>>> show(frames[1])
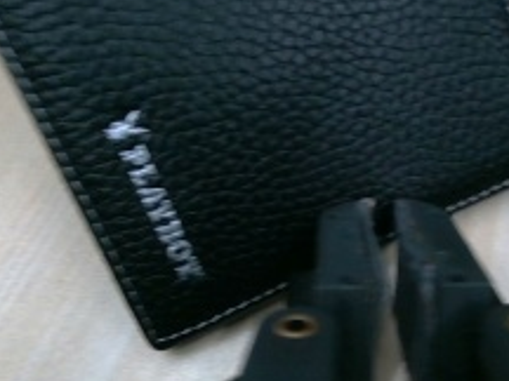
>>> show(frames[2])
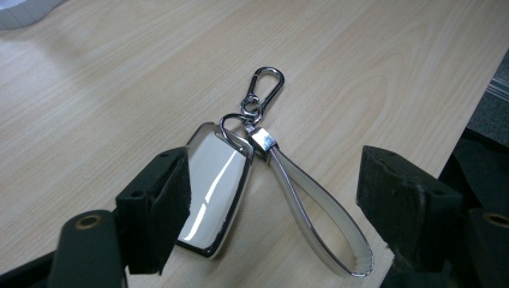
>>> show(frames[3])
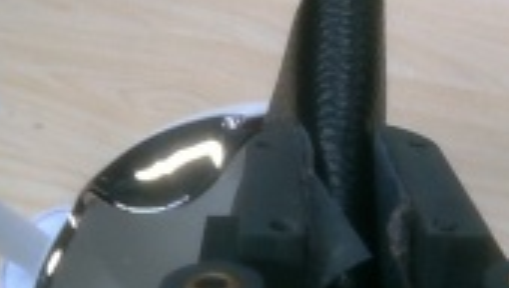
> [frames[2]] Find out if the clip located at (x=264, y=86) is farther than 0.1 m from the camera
Yes
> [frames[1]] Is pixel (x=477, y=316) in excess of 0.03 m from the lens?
Yes
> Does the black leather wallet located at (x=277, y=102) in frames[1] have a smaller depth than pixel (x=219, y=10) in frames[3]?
Yes
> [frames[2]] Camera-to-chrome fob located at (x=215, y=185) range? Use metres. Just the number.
0.137
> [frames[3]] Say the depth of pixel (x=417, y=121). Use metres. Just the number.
0.299
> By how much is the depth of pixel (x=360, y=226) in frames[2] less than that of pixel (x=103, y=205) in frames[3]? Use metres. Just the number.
0.041
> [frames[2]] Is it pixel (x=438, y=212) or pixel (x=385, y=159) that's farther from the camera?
pixel (x=385, y=159)
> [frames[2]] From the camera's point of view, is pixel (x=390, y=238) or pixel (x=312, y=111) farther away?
pixel (x=312, y=111)
